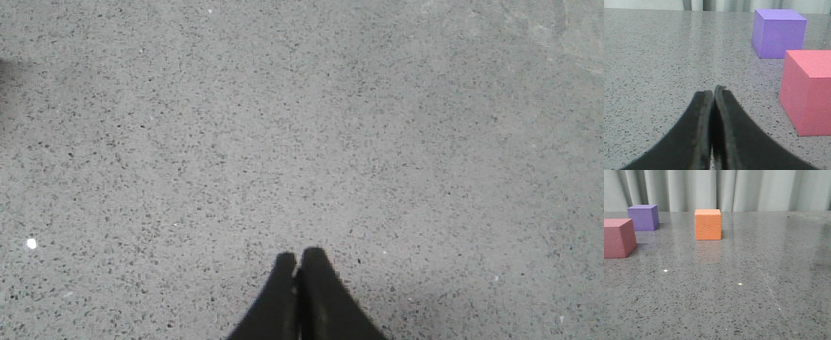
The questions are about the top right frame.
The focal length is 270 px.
Query: Please check if the purple cube located at (779, 32)'s width goes beyond 16 centimeters. Yes or no?
Result: No
Query: Report the depth value at the pink-red cube located at (827, 99).
Result: Roughly 23.4 centimeters
Query: From the camera, how far is the purple cube located at (779, 32)?
Result: Roughly 38.8 centimeters
